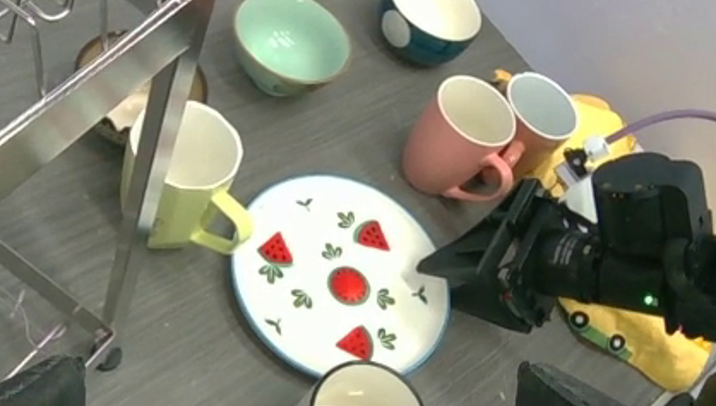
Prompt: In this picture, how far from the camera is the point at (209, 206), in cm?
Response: 55.4 cm

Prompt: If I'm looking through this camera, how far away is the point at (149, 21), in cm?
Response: 24.5 cm

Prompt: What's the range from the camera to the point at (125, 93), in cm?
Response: 25.3 cm

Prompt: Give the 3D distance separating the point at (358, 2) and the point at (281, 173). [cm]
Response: 28.3 cm

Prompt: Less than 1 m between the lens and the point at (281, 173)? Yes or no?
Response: yes

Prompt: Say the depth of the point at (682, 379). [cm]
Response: 73.7 cm

